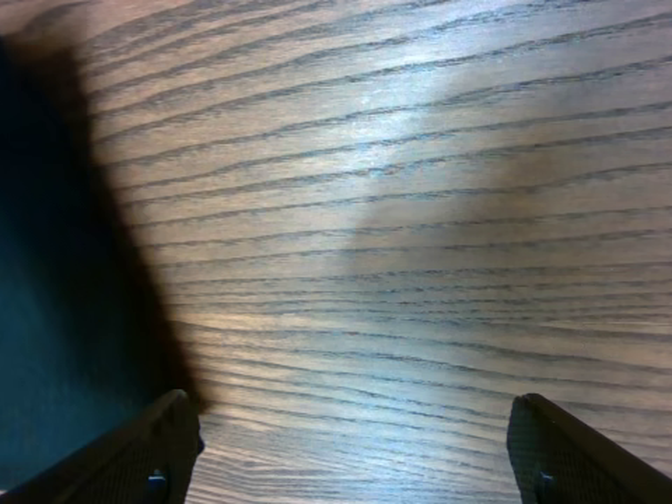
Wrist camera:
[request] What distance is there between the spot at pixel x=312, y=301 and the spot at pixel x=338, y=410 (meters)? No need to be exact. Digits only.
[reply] 0.05
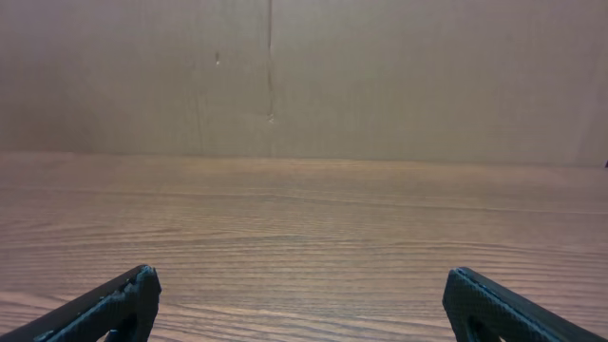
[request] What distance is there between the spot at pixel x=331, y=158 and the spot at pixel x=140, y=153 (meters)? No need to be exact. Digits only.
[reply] 0.42
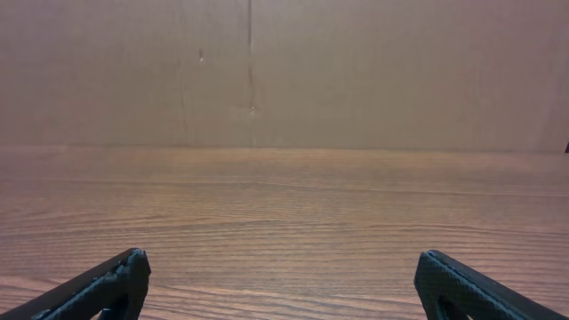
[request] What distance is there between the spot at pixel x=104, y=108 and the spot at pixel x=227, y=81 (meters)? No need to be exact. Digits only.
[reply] 0.29
